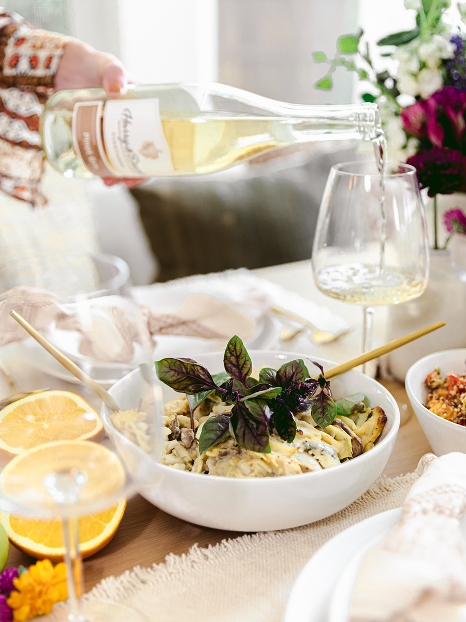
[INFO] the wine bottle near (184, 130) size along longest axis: 12.3 inches
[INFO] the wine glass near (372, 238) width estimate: 3.8 inches
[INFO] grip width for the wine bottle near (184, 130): 3.2 inches
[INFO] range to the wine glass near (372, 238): 30.0 inches
